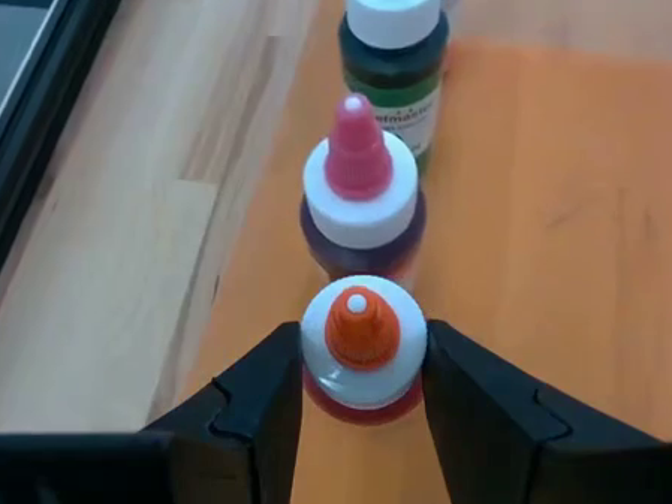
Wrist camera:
Let me know the depth of the red food coloring bottle @ <355, 335>. Reply in plain English. -> Roughly 3.6 inches from the viewpoint.
Where along the depth axis is the spot at <433, 168>, counting from the camera? Reply in plain English. -> Its depth is about 8.6 inches.
Check the photo: how much farther is the spot at <508, 168> than the spot at <362, 404>? Reply in plain English. -> by 4.7 inches
What's the range from the camera to the spot at <213, 225>? Reply in plain English. -> I'd say 8.6 inches.
What's the depth to the spot at <491, 132>? Reply in plain English. -> It's 8.7 inches away.
What's the camera's distance to the spot at <560, 109>? Reply in plain English. -> Depth: 8.8 inches.
